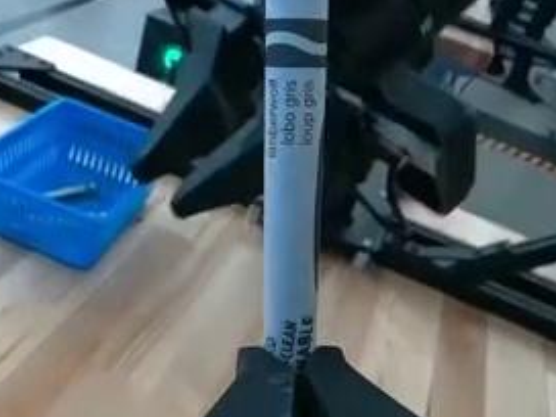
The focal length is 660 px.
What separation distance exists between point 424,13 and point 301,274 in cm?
23.1

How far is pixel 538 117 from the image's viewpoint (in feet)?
13.09

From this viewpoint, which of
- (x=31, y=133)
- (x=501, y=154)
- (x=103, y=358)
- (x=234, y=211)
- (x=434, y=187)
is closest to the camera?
(x=434, y=187)

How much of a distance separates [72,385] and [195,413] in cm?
7.8

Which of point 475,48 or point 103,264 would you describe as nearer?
point 103,264

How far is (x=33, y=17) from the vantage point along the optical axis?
10.301ft

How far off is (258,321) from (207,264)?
2.82 inches

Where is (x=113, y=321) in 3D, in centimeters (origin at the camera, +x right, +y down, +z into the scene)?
(-11.5, 7.9, 44.9)

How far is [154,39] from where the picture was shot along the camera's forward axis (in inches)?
83.54

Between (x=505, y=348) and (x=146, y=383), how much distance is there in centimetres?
32.2

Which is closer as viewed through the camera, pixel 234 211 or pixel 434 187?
pixel 434 187

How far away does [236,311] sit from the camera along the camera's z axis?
50.2cm

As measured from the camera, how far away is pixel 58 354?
0.41 meters

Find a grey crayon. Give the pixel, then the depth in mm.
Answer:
(291, 160), 94 mm

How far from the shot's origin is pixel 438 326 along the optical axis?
0.57m

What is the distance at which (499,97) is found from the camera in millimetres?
4079

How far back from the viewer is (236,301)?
1.678 ft

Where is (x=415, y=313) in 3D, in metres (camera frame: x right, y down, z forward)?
(0.118, 0.092, 0.575)
